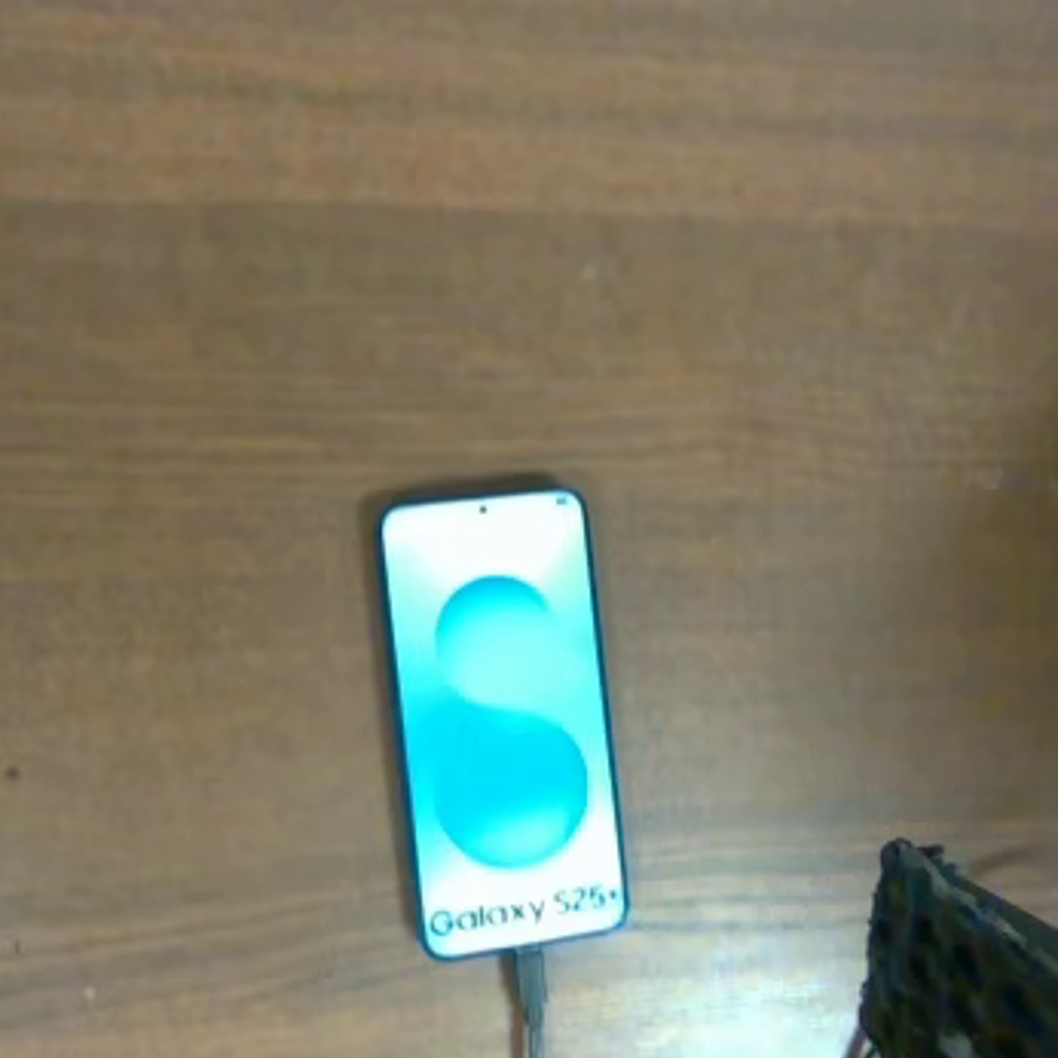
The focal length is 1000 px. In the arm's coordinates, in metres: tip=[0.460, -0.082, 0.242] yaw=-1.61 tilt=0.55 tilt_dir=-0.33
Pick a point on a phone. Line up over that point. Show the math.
Phone: at (487, 554)
Spot straight below the gripper: (284, 698)
Offset right in the picture ≈ 0.068 m
Offset up in the picture ≈ 0.051 m
Picture right, in the arm's axes = (cos(yaw), sin(yaw)) = (cos(-1.61), sin(-1.61)) = (-0.039, -0.999)
Picture up, in the arm's axes = (-sin(yaw), cos(yaw)) = (0.999, -0.039)
Move = offset right * picture right + offset up * picture up = 0.068 * (-0.039, -0.999) + 0.051 * (0.999, -0.039) = (0.048, -0.070) m
Target = tip + move = (0.460, -0.082) + (0.048, -0.070) = (0.508, -0.152) m
Distance to move = sqrt(0.048^2 + (-0.070)^2) = 0.085 m
Lined up already (within 0.02 m)? 0.085 >= 0.02, so no
